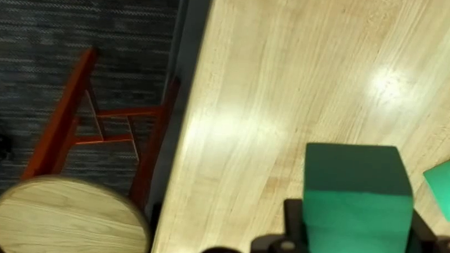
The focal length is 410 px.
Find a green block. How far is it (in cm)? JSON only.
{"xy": [357, 202], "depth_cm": 14.2}
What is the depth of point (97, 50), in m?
1.331
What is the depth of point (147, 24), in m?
1.291
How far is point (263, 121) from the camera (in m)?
0.416
